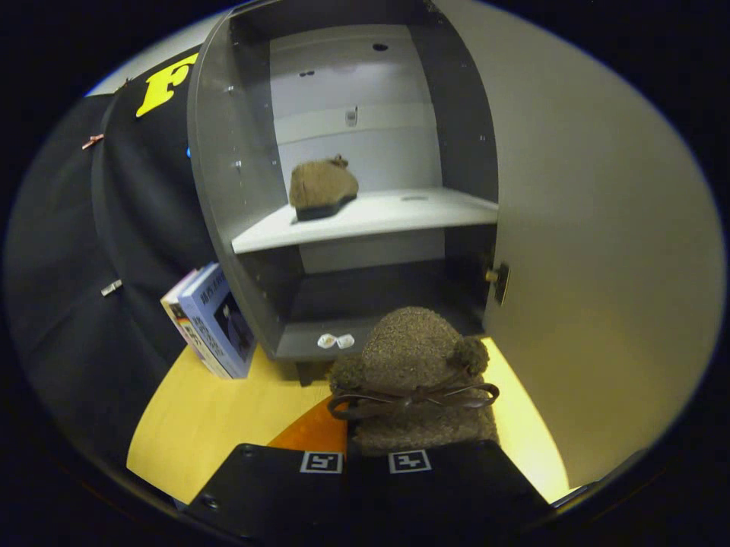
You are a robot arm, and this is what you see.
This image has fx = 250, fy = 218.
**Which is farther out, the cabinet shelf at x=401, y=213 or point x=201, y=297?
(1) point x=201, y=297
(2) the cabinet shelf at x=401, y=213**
(1) point x=201, y=297

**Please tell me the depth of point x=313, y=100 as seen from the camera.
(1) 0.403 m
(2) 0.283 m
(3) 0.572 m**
(1) 0.403 m

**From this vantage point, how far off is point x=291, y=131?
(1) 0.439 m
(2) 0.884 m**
(1) 0.439 m

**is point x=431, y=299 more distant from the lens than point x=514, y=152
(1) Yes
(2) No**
(1) Yes

